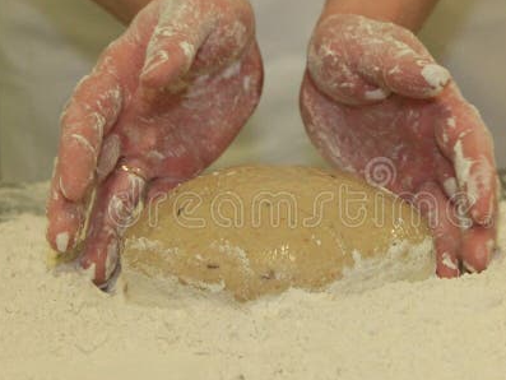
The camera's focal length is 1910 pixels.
**Roughly how long would you say the bread dough at (x=274, y=235) is?
a) 125 mm b) 190 mm**
b

**distance from camera to the bread dough at (x=274, y=235)?
a) 1181 mm b) 745 mm**
a

